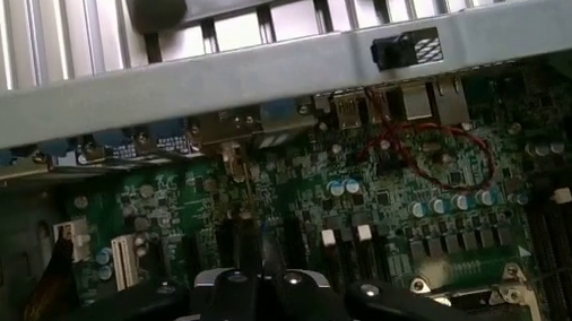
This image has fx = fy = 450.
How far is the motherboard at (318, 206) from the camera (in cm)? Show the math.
Actual span ≈ 30.1 cm
Edge pixels: (66, 206), (570, 206)
Apparent span = 570 − 66 = 504 px
Depth = focal length × actual span ÷ apparent span = 450 × 30.1 ÷ 504 = 26.9 cm
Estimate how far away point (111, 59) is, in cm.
30.5
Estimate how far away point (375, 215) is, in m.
0.268
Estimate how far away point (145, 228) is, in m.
0.274
